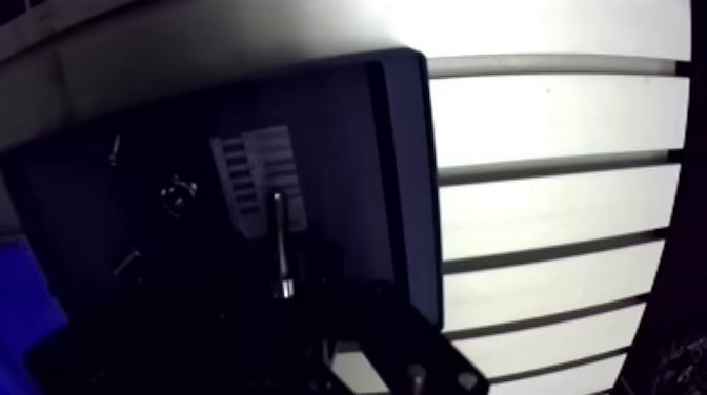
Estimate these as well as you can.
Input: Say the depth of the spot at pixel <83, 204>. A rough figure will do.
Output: 18 centimetres
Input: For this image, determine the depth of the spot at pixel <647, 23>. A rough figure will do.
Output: 14 centimetres
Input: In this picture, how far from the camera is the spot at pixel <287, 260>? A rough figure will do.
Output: 18 centimetres
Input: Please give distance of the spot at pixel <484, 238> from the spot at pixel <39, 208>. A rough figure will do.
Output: 24 centimetres
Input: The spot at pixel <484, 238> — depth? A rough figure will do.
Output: 19 centimetres
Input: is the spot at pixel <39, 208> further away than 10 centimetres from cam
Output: Yep
